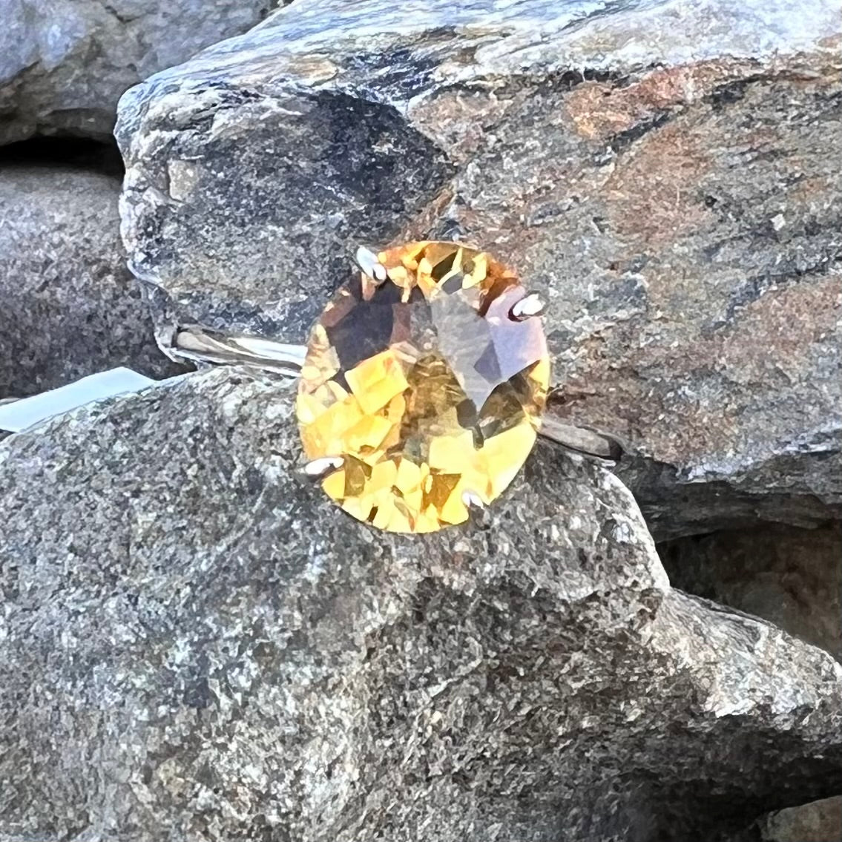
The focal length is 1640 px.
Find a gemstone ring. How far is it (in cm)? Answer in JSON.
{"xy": [417, 386], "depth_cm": 7.2}
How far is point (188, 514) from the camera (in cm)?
7.7
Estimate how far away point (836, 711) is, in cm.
8.6
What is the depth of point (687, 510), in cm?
9.8
